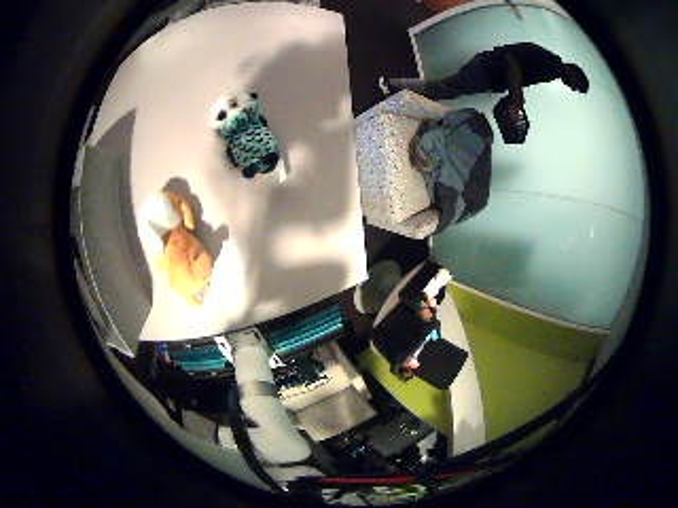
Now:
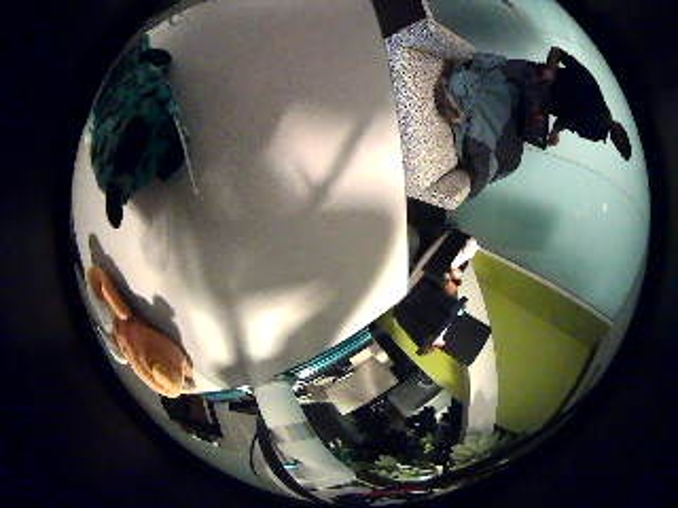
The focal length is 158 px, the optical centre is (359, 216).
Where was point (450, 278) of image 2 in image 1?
[426, 306]
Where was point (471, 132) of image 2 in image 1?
[440, 178]
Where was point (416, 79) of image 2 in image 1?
[393, 137]
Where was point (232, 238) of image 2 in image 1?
[282, 205]
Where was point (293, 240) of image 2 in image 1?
[306, 213]
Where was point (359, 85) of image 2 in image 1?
[340, 155]
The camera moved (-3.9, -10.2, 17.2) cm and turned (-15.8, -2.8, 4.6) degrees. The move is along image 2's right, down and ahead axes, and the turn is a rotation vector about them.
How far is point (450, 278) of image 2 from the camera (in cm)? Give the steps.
In image 1: (426, 306)
Lens distortion: too large to triangulate
Estimated depth ≈ 87.1 cm
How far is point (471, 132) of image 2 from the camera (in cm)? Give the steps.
In image 1: (440, 178)
Lens distortion: too large to triangulate
Estimated depth ≈ 69.5 cm
